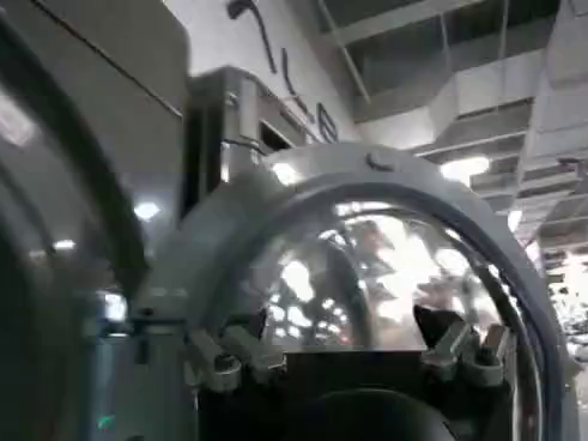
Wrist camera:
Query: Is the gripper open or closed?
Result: It is open.
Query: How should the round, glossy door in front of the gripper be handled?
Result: It should be held by its rim or handle and swung gently, without pressing on the glossy centre.
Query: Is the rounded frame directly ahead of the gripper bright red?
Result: No, the rounded frame is grey.
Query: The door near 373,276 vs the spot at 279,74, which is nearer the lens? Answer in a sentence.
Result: Looking at the door near 373,276 and the spot at 279,74, what sits nearer the lens is the door near 373,276.
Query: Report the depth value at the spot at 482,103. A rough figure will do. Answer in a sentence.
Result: The camera is separated from the spot at 482,103 by 5.8 metres.
